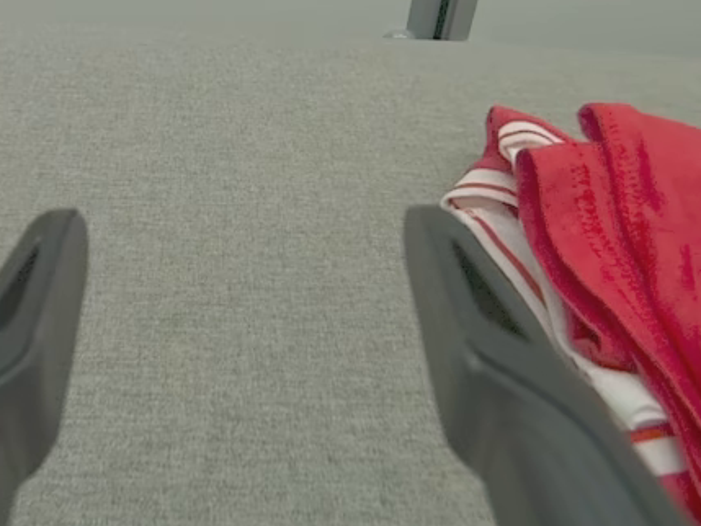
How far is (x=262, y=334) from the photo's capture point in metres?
0.243

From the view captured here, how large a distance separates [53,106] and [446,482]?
231 mm

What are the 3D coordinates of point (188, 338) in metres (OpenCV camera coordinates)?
(-0.048, 0.022, 0.237)

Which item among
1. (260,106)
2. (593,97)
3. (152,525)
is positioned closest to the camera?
(152,525)

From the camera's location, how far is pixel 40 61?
382 millimetres

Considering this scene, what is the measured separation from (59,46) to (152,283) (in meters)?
0.212

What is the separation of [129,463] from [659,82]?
0.359 m

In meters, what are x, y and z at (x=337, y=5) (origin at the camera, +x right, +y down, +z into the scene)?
(-0.013, -0.252, 0.767)

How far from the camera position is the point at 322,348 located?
24.2 centimetres

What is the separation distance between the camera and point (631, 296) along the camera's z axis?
0.228 m

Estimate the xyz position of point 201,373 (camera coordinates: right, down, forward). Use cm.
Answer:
(-4.2, 3.1, 22.8)

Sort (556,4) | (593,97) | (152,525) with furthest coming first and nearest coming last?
(556,4)
(593,97)
(152,525)

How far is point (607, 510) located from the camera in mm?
68

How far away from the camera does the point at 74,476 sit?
7.82 inches

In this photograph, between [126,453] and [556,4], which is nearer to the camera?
[126,453]

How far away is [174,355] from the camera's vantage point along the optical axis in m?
0.232

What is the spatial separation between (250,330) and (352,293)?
0.122 feet

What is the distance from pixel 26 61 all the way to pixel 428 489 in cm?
29.3

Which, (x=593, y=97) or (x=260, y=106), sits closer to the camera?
(x=260, y=106)

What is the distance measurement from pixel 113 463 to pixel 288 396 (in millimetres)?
51

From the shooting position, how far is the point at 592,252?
241mm

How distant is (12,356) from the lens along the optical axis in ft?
0.247
